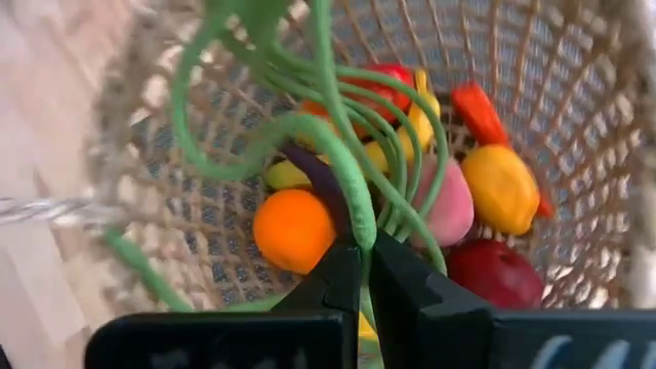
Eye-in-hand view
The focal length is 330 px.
Which one is farther, camera-wise: the pink fruit at column 448, row 209 or the spot at column 90, row 294?
(A) the spot at column 90, row 294
(B) the pink fruit at column 448, row 209
Answer: (A)
Which would the camera see as farther away: the spot at column 75, row 273 or the spot at column 589, row 333?
(A) the spot at column 75, row 273
(B) the spot at column 589, row 333
Answer: (A)
How distant is the pink fruit at column 448, row 209 from the spot at column 337, row 218?
(A) 8.4 centimetres
(B) 3.9 centimetres
Answer: (A)
How far away from the viewer does the spot at column 12, row 77 sit?
(A) 18.6 centimetres
(B) 38.7 centimetres
Answer: (B)
depth of the spot at column 289, row 216
(A) 40.6 centimetres
(B) 26.4 centimetres
Answer: (B)
The spot at column 353, row 30 closer than 17 centimetres to the lens?
(A) No
(B) Yes
Answer: (A)
Quick one: depth of the spot at column 337, row 218?
(A) 15.0 centimetres
(B) 26.5 centimetres
Answer: (B)
